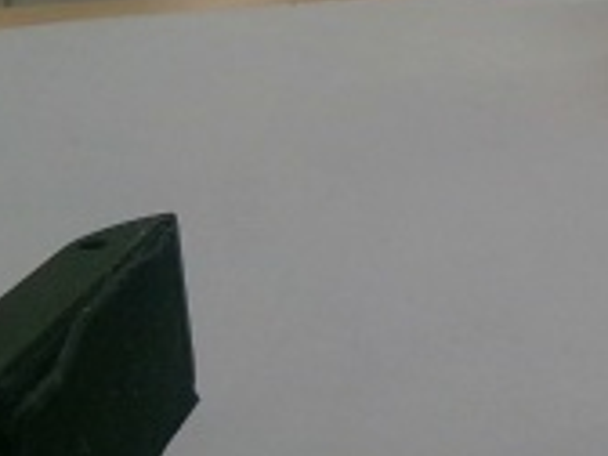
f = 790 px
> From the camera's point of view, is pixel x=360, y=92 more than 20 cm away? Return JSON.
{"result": true}
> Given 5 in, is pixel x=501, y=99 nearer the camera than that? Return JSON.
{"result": false}
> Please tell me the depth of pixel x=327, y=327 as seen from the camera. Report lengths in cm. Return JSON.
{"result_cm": 21.1}
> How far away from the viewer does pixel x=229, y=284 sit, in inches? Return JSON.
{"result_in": 9.0}
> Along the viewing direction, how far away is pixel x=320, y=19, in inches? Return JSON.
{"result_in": 16.4}
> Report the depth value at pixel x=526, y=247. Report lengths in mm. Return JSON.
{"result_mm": 236}
